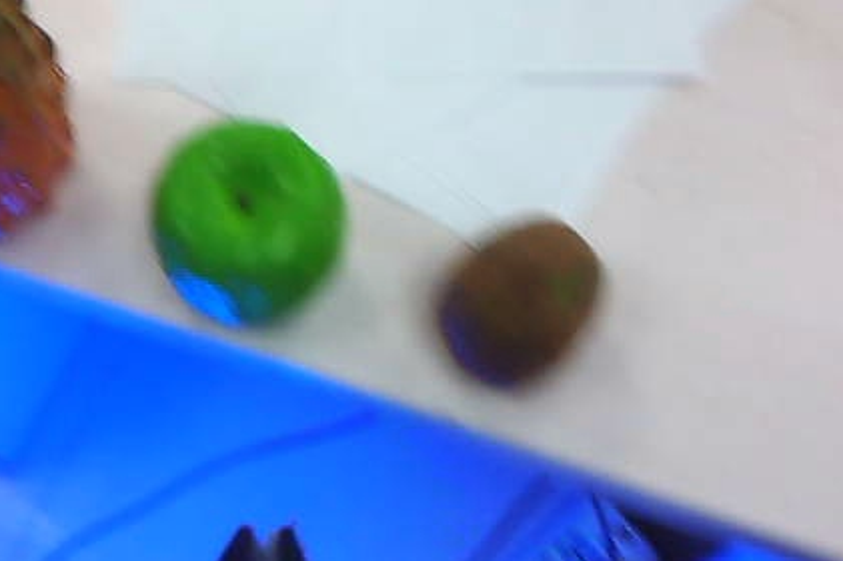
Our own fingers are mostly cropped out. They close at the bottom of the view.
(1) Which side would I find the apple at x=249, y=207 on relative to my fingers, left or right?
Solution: Left.
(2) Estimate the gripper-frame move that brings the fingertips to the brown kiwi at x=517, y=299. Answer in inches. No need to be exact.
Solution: 3 inches to the right, then 5 inches down, then 8 inches forward.
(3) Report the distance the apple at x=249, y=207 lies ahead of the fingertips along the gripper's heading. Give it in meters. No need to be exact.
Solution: 0.23 meters.
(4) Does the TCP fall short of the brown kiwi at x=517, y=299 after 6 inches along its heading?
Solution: Yep.
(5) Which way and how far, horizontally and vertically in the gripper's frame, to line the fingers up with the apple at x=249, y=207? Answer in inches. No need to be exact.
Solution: 1 inch to the left, then 4 inches down.
